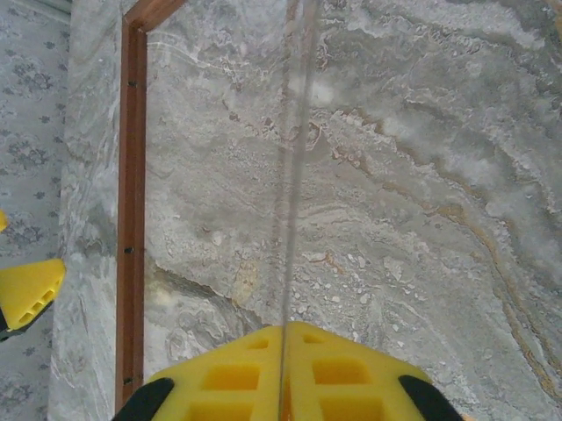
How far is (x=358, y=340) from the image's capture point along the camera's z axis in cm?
16.0

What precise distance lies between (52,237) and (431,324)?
1.834ft

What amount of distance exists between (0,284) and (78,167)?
0.178m

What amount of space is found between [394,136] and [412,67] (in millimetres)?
31

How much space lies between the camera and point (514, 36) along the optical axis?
0.407ft

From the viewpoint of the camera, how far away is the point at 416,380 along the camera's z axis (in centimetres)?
6.2

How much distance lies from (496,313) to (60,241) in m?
0.510

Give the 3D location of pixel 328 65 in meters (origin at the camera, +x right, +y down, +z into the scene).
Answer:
(0.024, -0.076, 0.179)

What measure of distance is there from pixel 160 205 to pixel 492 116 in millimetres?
245

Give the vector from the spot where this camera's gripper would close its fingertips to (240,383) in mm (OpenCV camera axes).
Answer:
(-10, 1, -21)

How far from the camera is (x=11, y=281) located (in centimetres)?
29.8

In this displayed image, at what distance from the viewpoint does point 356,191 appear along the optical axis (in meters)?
0.165

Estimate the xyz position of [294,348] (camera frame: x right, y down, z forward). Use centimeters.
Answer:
(0.3, 3.1, 7.6)

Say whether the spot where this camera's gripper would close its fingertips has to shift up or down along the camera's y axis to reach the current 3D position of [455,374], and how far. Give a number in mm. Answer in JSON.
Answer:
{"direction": "down", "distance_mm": 28}

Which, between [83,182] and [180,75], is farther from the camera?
[83,182]

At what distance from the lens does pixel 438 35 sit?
0.466 ft

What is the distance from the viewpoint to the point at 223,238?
23.0 cm

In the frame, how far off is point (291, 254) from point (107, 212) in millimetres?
257

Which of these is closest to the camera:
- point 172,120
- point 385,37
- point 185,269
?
point 385,37

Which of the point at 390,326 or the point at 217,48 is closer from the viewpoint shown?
the point at 390,326

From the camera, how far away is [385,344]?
0.496ft

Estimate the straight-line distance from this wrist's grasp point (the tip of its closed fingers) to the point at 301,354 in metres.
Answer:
0.022

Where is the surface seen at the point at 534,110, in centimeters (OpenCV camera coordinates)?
(8.8, -3.5, 11.9)

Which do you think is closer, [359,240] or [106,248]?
[359,240]

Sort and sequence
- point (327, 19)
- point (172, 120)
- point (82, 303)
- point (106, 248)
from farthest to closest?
1. point (82, 303)
2. point (106, 248)
3. point (172, 120)
4. point (327, 19)

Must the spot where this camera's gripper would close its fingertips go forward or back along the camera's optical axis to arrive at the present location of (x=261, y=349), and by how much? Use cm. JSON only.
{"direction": "back", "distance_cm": 1.7}

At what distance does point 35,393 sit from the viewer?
1.635ft
